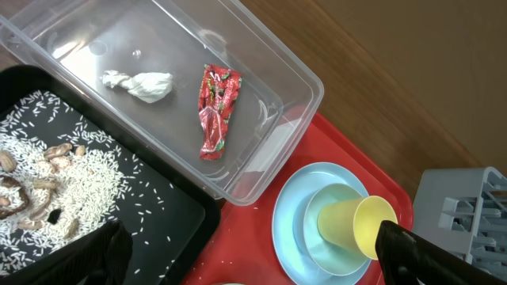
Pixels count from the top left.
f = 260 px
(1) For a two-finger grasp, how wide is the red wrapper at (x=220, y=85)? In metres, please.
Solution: 0.042
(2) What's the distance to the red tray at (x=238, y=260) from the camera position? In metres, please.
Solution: 0.333
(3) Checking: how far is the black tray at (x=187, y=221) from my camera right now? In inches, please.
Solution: 12.6
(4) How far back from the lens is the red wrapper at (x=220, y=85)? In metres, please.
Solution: 0.358
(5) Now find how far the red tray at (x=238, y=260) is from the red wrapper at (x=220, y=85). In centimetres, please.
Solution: 23.6
